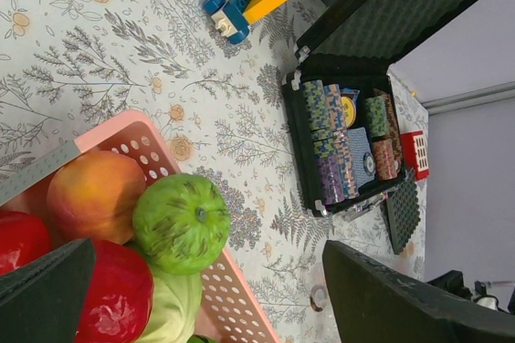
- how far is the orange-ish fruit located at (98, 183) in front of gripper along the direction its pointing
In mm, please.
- 107 millimeters
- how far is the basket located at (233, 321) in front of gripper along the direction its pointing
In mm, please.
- 82 millimeters
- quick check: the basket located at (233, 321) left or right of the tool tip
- right
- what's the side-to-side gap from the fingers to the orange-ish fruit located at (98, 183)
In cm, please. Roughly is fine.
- 8 centimeters to the left
